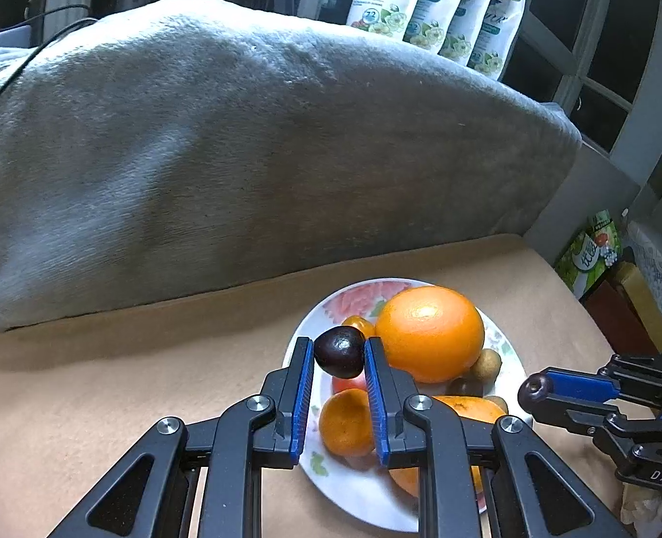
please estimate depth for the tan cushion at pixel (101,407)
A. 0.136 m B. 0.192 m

A

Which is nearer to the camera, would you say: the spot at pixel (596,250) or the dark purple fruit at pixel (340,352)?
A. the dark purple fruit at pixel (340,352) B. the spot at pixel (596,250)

A

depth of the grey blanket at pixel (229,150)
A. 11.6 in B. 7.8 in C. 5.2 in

C

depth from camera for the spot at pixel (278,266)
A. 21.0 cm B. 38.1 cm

A

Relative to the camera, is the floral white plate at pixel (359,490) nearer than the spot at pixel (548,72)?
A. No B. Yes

B

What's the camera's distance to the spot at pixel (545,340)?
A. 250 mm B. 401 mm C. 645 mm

A

